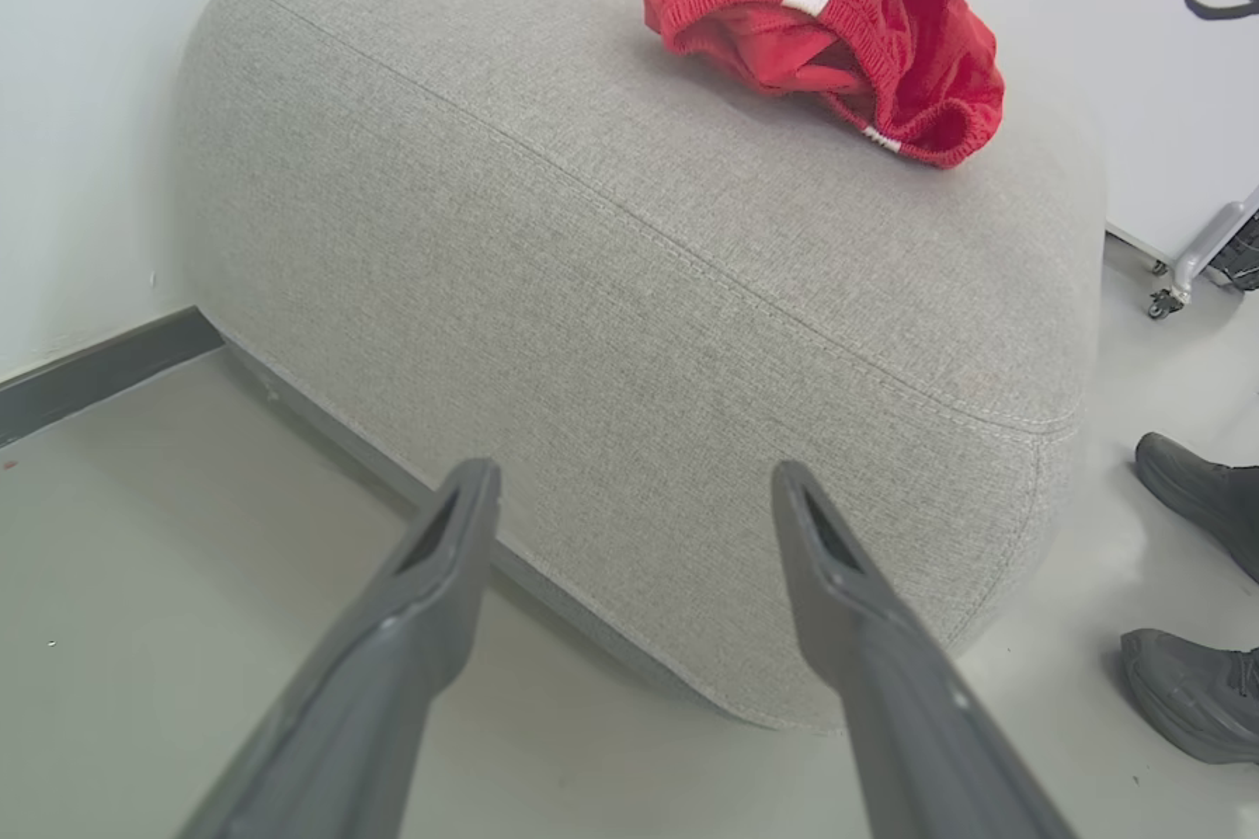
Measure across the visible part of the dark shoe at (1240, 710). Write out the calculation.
Actual size ≈ 9.4 cm
Opposite edges: (1226, 762), (1254, 665)
Size in the image = √((1254 − 1226)² + (762 − 665)²) = 101 px
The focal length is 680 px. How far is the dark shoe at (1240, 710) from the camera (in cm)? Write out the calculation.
Depth = focal length × actual size ÷ size in the image = 680 × 9.4 ÷ 101 = 63.3 cm
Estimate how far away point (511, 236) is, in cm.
31.6
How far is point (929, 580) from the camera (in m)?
0.31
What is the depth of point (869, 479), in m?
0.29
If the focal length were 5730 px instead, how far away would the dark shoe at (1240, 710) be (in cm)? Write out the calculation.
Depth = focal length × actual size ÷ size in the image = 5730 × 9.4 ÷ 101 = 533.3 cm
